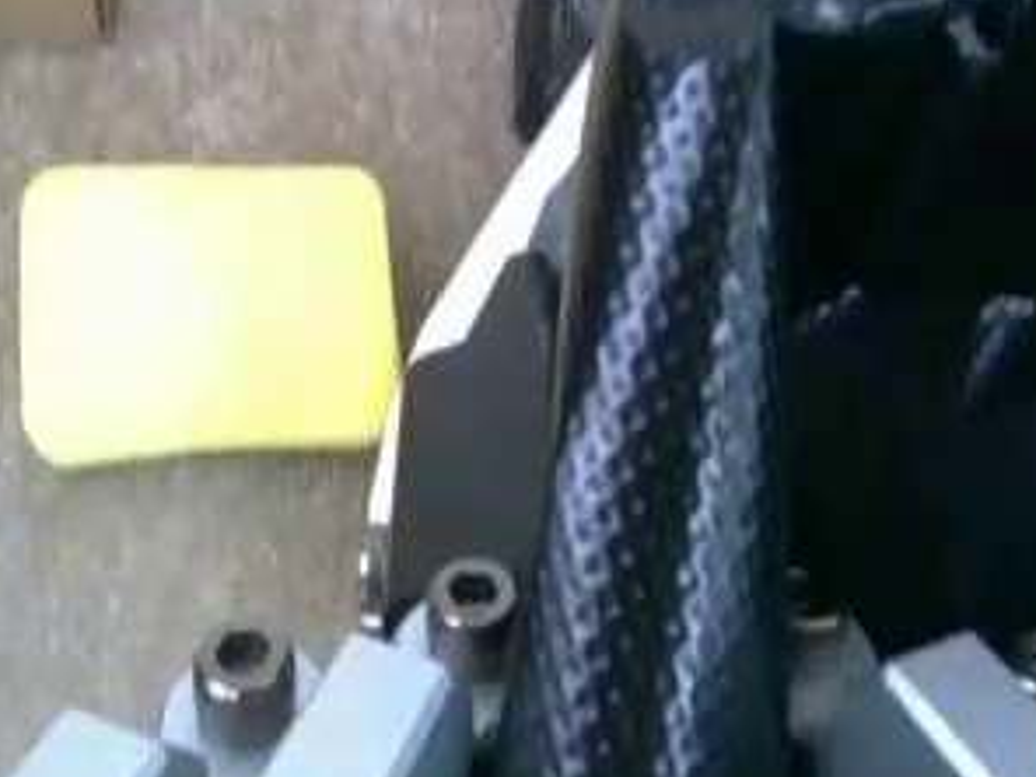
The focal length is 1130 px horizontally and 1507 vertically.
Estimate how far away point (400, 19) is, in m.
0.414
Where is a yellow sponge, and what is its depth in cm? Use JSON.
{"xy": [204, 302], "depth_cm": 34.8}
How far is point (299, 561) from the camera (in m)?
0.357
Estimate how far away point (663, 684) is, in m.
0.087
